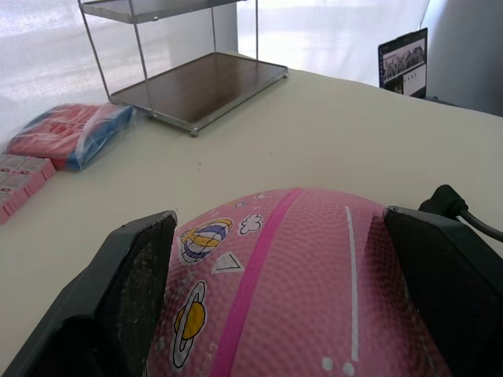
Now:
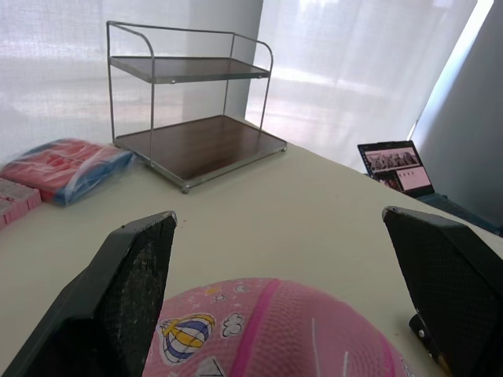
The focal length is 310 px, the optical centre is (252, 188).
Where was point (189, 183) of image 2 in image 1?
[197, 125]
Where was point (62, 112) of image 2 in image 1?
[50, 80]
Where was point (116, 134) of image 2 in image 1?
[110, 92]
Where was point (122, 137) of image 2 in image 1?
[117, 94]
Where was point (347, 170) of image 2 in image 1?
[354, 85]
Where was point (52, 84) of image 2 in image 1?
[30, 50]
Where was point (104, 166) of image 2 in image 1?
[107, 123]
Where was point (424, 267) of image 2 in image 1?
on the gripper
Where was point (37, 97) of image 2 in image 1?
[19, 68]
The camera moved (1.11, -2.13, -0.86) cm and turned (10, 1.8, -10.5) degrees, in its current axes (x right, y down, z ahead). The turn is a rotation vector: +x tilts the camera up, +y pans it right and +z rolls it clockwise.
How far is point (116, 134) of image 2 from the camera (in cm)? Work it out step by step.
Same point in image 1: (110, 92)
Lens distortion: small
Without the rotation = (110, 92) rotated by (-10, -1.8, 10.5) degrees = (119, 124)
Shift in y = 124 - 134 = -10 px
Pixels from centre = 124 - 188 = -64 px
Depth = (focal length · move down - pixels from centre · move ahead) / shift = (310 · (-2.13) - (-64) · (-0.86)) / (-10) = (-660.3 - 55.04) / (-10) = -715.34 / (-10) = 71.5 cm
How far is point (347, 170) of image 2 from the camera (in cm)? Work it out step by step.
Same point in image 1: (354, 85)
Lens distortion: small
Without the rotation = (354, 85) rotated by (-10, -1.8, 10.5) degrees = (351, 161)
Shift in y = 161 - 170 = -9 px, too small to triangulate
Depth by eye ≈ 67.9 cm
